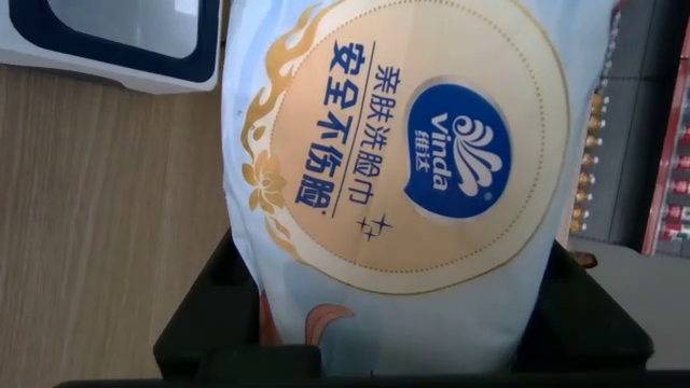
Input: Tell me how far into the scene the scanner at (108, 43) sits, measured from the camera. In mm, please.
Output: The camera is 182 millimetres from the scanner at (108, 43).
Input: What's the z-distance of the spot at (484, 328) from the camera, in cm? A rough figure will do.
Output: 7 centimetres.
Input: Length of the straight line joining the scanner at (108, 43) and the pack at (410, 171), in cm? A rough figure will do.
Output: I'd say 19 centimetres.
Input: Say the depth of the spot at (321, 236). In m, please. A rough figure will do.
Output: It's 0.07 metres away.
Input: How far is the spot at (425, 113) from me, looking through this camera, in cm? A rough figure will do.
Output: Close to 6 centimetres.
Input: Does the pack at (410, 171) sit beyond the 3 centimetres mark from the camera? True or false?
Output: true
